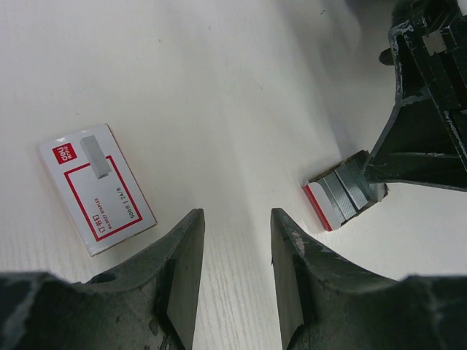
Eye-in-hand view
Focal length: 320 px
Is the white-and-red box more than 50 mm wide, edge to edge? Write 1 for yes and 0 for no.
0
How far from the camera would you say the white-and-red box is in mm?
Approximately 178 mm.
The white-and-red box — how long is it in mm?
Approximately 68 mm.
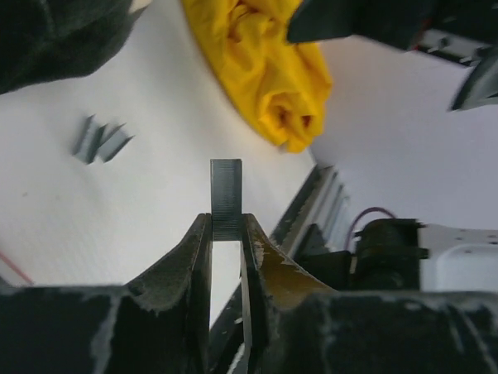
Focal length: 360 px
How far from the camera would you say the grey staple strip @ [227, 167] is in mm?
Approximately 145 mm.
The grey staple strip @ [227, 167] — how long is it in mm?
Approximately 33 mm.
